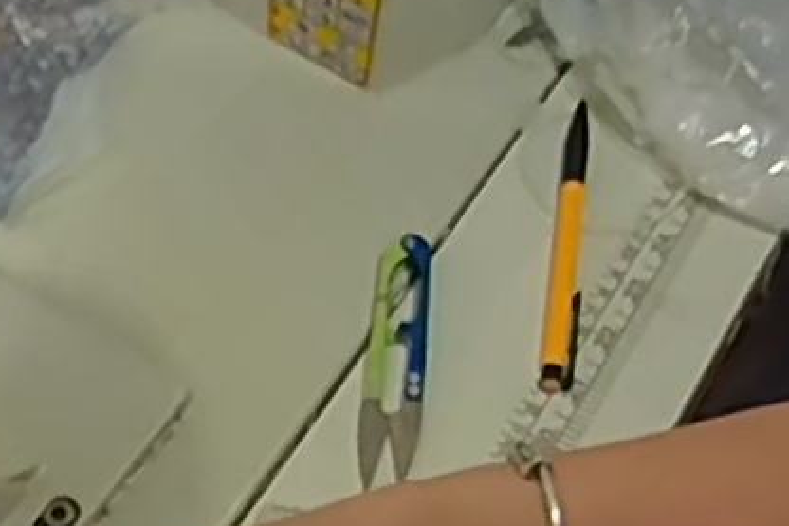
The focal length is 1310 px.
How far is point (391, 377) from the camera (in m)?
0.480
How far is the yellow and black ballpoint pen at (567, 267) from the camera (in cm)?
51.7
